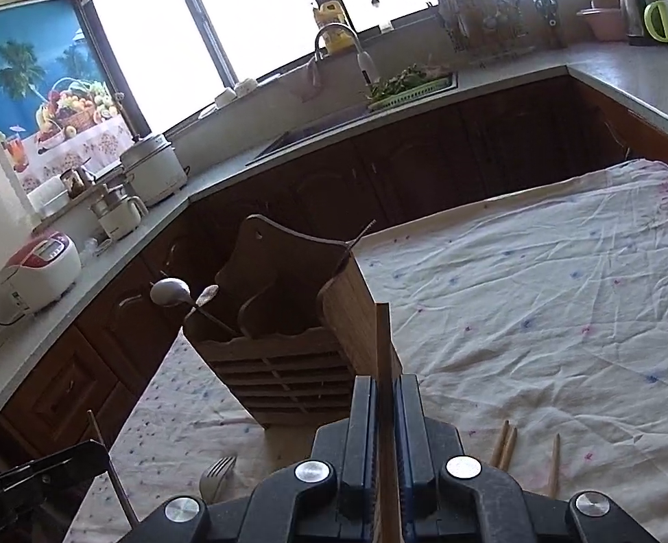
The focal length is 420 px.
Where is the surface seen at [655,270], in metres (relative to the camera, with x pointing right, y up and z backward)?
(0.304, 0.002, -0.318)

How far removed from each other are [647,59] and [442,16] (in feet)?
2.616

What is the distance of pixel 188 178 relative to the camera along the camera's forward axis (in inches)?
82.81

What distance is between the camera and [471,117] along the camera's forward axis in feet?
3.807

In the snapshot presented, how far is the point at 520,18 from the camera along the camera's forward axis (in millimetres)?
1226

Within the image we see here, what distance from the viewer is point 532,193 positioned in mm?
526

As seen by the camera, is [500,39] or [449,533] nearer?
[449,533]

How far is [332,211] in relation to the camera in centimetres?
146.2

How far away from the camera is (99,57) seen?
2.010 m

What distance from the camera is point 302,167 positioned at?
1.396 metres

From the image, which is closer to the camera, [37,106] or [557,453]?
[557,453]

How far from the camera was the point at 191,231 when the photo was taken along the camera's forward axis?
1573mm

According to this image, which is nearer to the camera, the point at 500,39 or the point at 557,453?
the point at 557,453

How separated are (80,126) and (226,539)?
2.393 metres

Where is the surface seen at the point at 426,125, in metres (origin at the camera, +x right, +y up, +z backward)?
(0.276, 0.445, -1.216)

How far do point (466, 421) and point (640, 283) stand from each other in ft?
0.692

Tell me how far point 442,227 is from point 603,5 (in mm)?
1263
